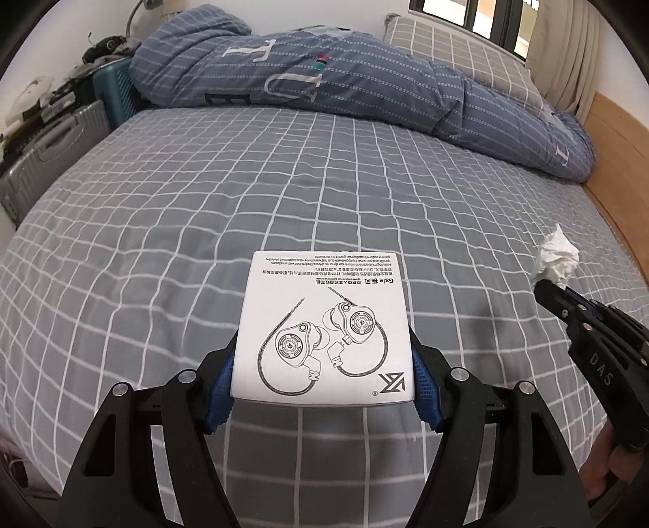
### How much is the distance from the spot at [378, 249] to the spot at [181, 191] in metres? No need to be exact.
0.28 m

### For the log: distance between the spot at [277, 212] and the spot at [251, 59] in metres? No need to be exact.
0.55 m

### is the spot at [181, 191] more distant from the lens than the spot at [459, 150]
No

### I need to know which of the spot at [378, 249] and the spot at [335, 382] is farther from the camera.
The spot at [378, 249]

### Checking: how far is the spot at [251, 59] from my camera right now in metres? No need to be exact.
0.48 m

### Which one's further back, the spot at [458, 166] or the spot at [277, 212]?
The spot at [458, 166]

